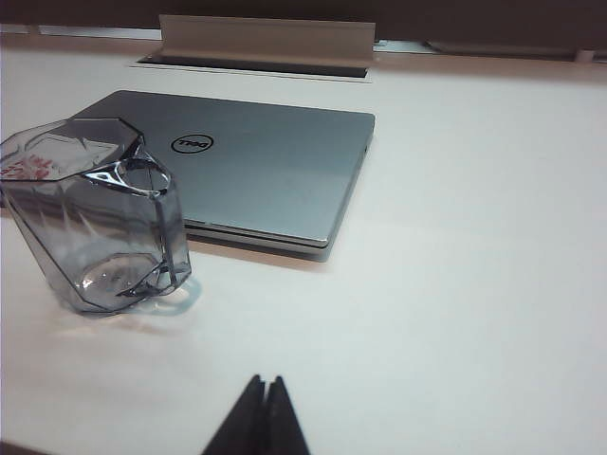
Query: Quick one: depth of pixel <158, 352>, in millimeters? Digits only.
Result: 249
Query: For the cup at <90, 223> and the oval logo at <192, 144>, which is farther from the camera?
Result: oval logo
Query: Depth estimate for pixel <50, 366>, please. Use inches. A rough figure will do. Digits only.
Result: 10
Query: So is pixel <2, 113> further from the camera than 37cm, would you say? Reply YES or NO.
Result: YES
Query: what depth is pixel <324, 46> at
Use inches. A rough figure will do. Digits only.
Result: 27
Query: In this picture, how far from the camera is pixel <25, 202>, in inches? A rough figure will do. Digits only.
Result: 8
